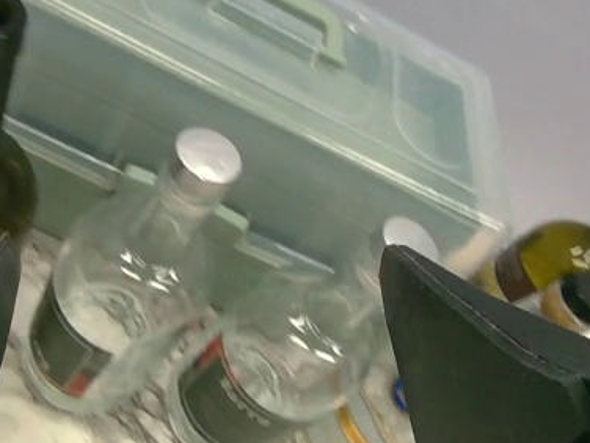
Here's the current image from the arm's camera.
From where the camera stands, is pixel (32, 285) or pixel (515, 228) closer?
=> That's pixel (32, 285).
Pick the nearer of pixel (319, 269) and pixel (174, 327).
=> Pixel (174, 327).
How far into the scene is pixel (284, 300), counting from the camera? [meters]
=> Approximately 0.37 m.
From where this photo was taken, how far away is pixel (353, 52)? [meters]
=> That's 0.44 m.
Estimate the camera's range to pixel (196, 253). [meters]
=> Approximately 0.35 m.
